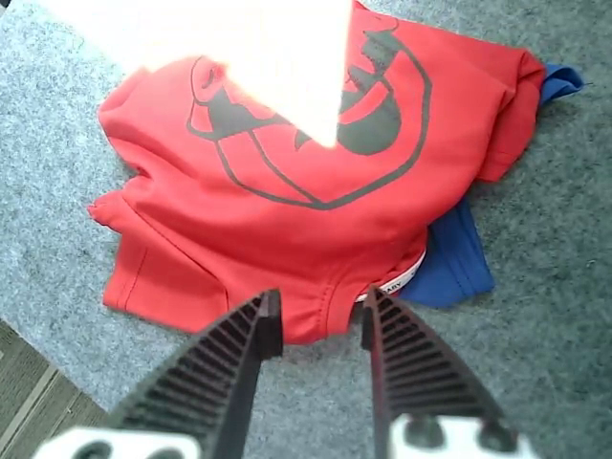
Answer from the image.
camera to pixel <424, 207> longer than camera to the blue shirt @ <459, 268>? Nope.
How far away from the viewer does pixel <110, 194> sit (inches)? It's 10in away.
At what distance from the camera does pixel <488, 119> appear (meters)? Close to 0.22m.
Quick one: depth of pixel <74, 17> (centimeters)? Maybe 31cm.
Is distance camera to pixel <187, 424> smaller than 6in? Yep.
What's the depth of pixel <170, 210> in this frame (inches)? Roughly 9in from the viewpoint.
